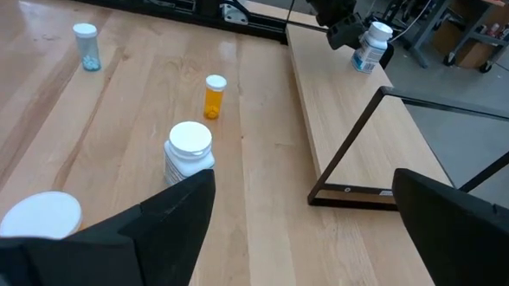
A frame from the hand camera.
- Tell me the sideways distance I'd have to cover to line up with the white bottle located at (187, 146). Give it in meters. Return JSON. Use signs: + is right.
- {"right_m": -0.092}
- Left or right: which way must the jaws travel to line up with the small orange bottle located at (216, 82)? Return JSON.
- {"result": "left"}
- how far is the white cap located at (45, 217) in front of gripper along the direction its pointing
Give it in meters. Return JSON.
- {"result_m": 0.067}
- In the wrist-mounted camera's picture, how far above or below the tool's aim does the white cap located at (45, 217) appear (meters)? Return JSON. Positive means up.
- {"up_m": -0.071}
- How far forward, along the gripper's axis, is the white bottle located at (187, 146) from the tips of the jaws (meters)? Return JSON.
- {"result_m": 0.137}
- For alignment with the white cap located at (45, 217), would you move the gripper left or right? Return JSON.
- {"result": "left"}
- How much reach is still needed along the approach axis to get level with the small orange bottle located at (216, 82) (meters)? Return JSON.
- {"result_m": 0.267}
